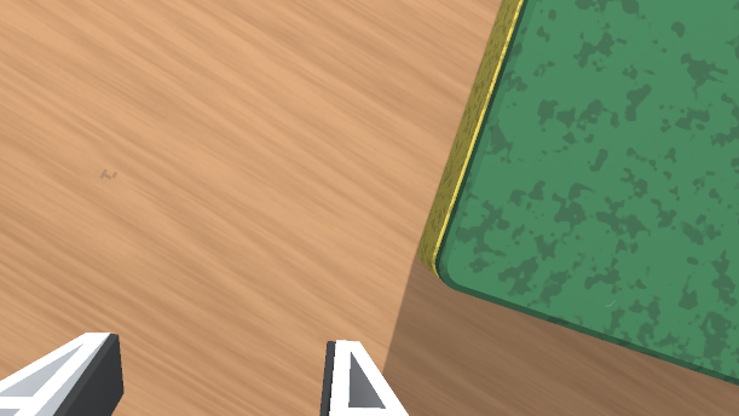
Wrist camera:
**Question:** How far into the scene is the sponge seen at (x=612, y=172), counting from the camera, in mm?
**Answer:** 93 mm

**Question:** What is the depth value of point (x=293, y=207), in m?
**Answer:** 0.120 m

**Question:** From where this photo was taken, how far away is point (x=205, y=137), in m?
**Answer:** 0.119 m

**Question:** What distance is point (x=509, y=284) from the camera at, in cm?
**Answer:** 9.3 cm

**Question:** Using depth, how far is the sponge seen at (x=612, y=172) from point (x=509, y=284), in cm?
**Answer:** 2.1 cm

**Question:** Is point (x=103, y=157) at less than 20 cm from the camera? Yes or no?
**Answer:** yes

